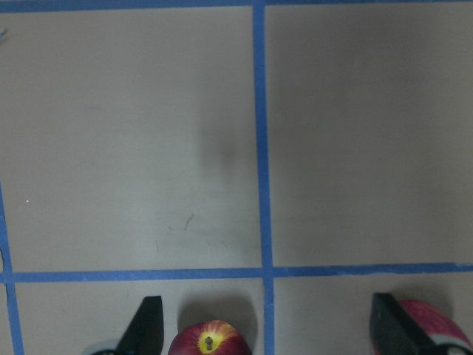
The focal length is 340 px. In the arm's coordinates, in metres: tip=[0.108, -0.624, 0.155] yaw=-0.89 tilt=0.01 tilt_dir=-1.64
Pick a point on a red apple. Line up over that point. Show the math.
Red apple: pixel (212, 336)
Spot straight below the gripper: (252, 222)
Gap right in the image ≈ -0.036 m
Gap up in the image ≈ -0.089 m
Image right, in the arm's axes = (cos(yaw), sin(yaw)) = (cos(-0.89), sin(-0.89)) = (0.629, -0.777)
Image up, in the arm's axes = (-sin(yaw), cos(yaw)) = (0.777, 0.629)
Move = gap right × image right + gap up × image up = -0.036 × (0.629, -0.777) + (-0.089) × (0.777, 0.629) = (-0.092, -0.028) m
New position = tip + move = (0.108, -0.624) + (-0.092, -0.028) = (0.016, -0.652) m
Length of the move = √((-0.092)² + (-0.028)²) = 0.096 m
Lined up already (within 0.02 m)? 0.096 ≥ 0.02, so no
